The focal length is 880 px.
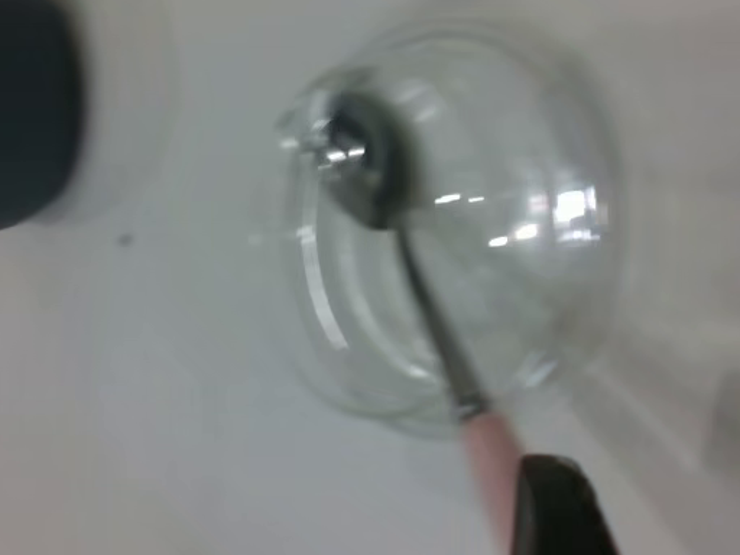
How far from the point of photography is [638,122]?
16.1cm

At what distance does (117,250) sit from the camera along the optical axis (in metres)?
0.289

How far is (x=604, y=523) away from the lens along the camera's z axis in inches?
4.13

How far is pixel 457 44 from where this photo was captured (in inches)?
7.36

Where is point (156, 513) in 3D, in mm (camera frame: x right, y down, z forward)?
(-70, 78, 288)

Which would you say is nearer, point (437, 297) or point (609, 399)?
point (609, 399)

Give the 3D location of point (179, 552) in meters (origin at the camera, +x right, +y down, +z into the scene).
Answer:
(-0.061, 0.088, 0.280)

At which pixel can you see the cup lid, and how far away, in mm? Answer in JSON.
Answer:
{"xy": [558, 211], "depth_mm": 174}

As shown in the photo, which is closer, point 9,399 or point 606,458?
point 606,458

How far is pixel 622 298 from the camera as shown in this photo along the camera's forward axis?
166 mm

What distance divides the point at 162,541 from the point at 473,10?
197 mm

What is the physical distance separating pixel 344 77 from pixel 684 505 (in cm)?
11.9

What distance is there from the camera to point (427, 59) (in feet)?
0.633

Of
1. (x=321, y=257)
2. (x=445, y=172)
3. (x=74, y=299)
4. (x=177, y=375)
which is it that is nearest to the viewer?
(x=445, y=172)

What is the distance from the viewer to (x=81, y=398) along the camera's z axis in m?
0.317

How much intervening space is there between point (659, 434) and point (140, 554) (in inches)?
7.82

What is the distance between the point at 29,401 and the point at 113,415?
6.4 cm

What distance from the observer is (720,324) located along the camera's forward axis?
154 millimetres
